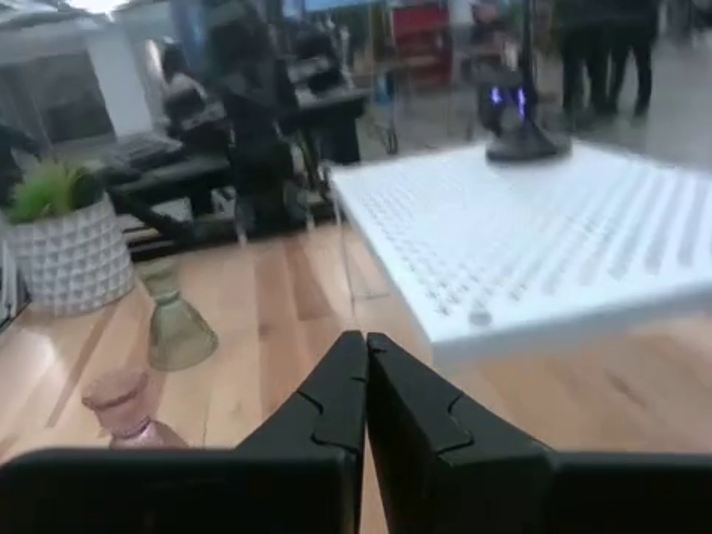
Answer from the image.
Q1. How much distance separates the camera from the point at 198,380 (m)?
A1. 0.421 m

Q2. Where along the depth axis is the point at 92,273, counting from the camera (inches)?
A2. 22.5 in

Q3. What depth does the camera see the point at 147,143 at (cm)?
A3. 119.7 cm

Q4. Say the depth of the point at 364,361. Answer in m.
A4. 0.087 m

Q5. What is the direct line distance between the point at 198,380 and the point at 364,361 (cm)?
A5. 37.4 cm

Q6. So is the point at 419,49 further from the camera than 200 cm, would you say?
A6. Yes

